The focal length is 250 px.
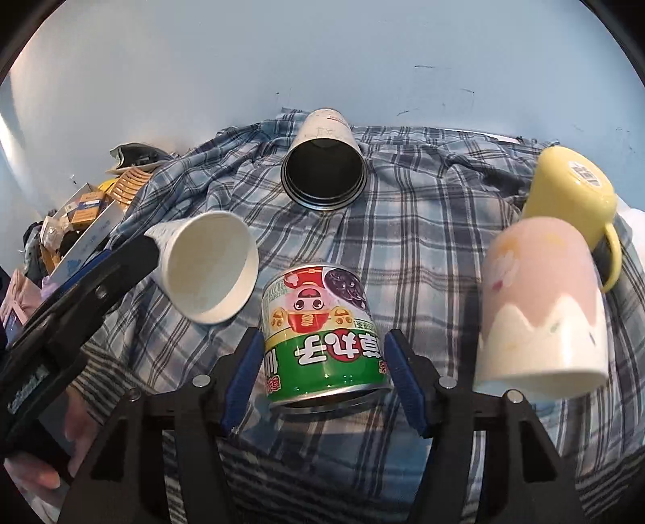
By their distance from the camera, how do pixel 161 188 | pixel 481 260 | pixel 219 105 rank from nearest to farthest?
1. pixel 481 260
2. pixel 161 188
3. pixel 219 105

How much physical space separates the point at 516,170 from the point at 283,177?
263mm

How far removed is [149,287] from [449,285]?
30.9 centimetres

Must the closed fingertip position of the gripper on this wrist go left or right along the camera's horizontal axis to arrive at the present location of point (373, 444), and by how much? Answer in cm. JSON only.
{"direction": "right", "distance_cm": 3.0}

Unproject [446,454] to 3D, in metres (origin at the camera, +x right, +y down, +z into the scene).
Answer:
(0.032, 0.047, 0.044)

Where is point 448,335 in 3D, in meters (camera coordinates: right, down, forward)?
(0.085, 0.045, 0.147)

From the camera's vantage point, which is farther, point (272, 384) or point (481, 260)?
point (481, 260)

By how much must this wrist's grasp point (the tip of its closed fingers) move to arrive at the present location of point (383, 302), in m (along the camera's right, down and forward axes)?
(0.044, -0.012, 0.047)

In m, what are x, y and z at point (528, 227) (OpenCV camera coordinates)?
(0.110, -0.022, 0.097)

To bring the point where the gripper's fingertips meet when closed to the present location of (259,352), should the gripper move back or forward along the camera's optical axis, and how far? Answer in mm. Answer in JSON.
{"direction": "back", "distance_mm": 26}

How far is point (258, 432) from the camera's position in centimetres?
13.8

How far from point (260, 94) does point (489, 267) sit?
0.450m

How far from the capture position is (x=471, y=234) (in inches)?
7.60

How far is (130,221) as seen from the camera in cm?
27.0

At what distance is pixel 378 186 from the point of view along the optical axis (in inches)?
10.14

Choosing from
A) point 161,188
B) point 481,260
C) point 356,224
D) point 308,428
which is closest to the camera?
point 308,428

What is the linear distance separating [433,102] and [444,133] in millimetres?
55

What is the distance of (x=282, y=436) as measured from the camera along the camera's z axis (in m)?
0.133

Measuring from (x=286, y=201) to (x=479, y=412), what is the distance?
10.96 inches

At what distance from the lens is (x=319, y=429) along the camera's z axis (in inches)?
5.21

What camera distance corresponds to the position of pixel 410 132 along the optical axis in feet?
1.094

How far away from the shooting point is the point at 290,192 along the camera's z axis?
0.241 metres

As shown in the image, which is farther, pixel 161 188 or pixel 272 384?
pixel 161 188

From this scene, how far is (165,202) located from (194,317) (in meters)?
0.237

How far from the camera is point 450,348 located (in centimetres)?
14.0

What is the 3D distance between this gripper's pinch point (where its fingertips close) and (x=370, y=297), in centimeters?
6.5

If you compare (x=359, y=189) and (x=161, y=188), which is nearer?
(x=359, y=189)
